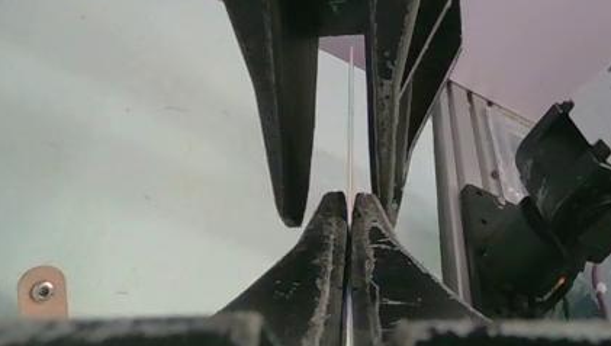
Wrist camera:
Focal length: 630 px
Operator: Say whether the spot at pixel (463, 95) is located less than 50 cm from the camera that shot this. Format: JSON
Robot: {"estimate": false}
Operator: Say whether the spot at pixel (334, 53) is located less than 100 cm from the camera that shot this. Format: JSON
Robot: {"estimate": true}
Operator: Say whether the spot at pixel (93, 66) is located less than 77 cm from the camera that shot this. Format: JSON
Robot: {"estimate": true}
Operator: Say whether the spot at pixel (344, 141) is located less than 20 cm from the camera that shot this. Format: JSON
Robot: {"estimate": false}
Operator: Say whether the spot at pixel (527, 226) is located less than 20 cm from the camera that shot this. Format: JSON
Robot: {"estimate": false}
